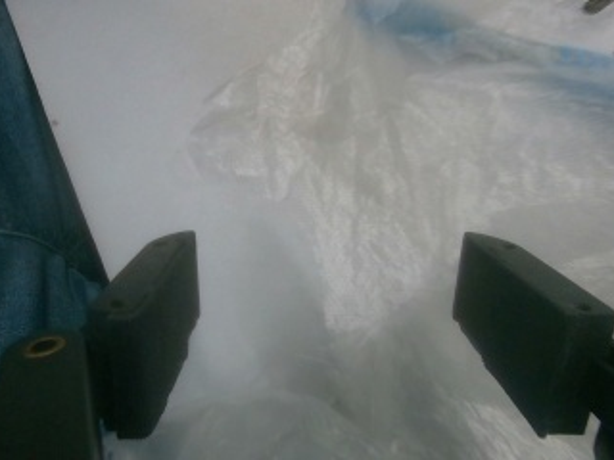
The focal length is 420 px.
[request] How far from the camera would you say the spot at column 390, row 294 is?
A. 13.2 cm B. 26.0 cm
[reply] A
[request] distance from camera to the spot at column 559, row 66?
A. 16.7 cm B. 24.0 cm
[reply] A
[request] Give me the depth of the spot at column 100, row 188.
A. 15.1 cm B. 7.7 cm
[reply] A
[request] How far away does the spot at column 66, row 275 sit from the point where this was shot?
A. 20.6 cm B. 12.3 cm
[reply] A
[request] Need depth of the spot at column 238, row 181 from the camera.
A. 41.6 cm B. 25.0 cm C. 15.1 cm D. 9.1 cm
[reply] C
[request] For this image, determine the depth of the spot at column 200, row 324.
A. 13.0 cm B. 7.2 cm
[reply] A
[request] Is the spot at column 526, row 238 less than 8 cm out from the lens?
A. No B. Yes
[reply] A
